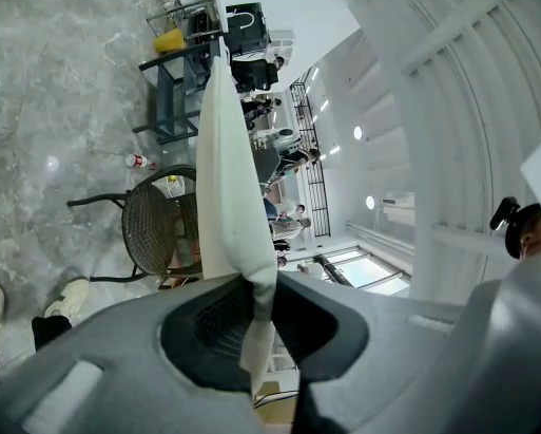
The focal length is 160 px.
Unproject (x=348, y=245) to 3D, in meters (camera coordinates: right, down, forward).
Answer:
(3.119, 1.192, 6.105)

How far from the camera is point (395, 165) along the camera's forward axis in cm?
446.8

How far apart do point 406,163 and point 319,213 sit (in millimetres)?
3962

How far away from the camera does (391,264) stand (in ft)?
13.545

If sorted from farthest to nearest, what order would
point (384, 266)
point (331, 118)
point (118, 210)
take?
1. point (331, 118)
2. point (384, 266)
3. point (118, 210)

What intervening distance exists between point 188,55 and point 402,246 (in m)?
5.657

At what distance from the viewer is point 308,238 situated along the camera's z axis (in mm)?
6742

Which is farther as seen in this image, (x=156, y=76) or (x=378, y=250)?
(x=378, y=250)

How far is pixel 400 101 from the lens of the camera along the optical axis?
3.479m

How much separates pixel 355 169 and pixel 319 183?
5.564 feet

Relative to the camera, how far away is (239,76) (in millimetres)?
1749

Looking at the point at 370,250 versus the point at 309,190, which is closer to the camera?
the point at 370,250

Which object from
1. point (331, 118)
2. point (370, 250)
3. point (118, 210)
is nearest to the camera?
point (118, 210)

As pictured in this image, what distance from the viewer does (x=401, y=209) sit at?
421.9 cm

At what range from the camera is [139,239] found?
530 millimetres

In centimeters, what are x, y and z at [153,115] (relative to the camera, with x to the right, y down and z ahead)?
(-109.4, -91.4, 108.2)

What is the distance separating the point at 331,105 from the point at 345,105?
1.981ft

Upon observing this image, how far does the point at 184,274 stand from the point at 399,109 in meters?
6.576

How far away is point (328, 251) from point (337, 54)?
8677 mm

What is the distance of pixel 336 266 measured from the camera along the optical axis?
203.20 inches

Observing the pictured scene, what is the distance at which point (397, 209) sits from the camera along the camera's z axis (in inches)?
173.86

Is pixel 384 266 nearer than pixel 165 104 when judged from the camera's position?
No

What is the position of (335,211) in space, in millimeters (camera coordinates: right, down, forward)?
(2916, -194, 6866)
